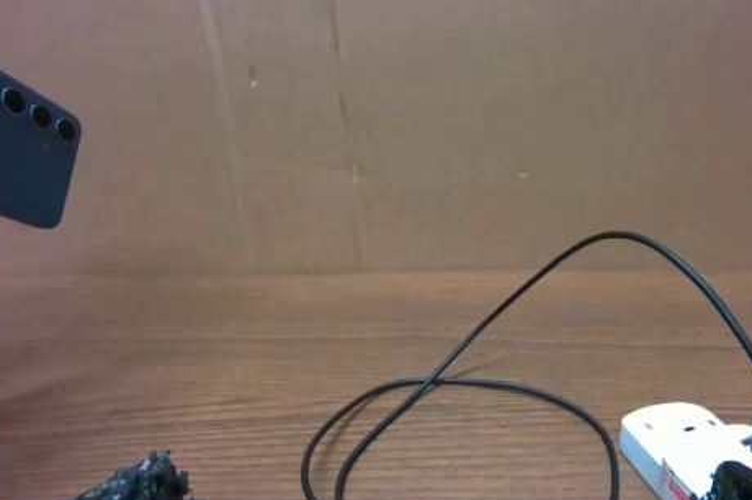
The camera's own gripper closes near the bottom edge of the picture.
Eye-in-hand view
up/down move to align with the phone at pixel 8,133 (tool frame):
up: 3.0 centimeters
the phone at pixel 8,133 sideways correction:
left: 25.0 centimeters
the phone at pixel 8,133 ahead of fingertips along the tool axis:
23.0 centimeters
